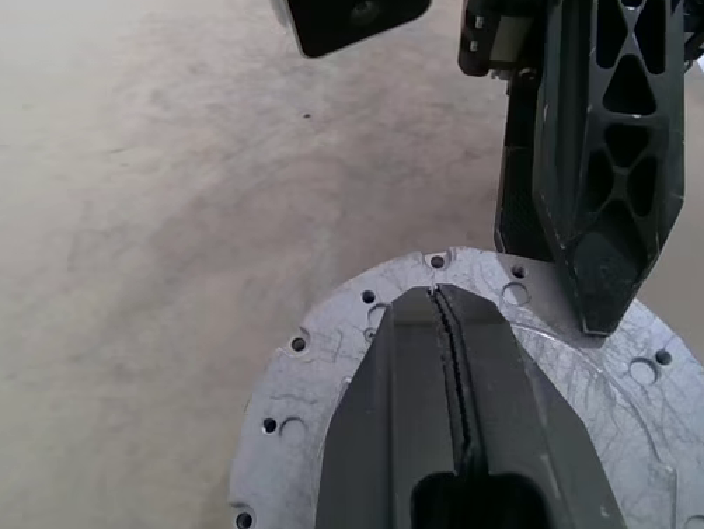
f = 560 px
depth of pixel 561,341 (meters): 0.110
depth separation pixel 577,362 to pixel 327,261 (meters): 0.064
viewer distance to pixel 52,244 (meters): 0.176
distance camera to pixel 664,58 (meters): 0.098
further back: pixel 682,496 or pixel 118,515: pixel 118,515
